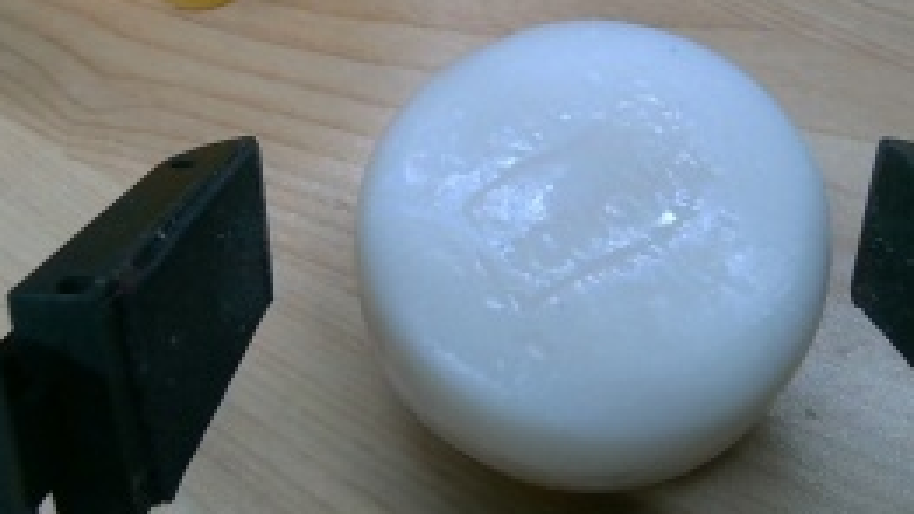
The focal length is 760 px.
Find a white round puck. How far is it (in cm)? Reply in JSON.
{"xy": [593, 250], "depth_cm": 9.7}
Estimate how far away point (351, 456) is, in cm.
12.0
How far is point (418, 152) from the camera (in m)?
0.105
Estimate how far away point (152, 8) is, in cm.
17.0
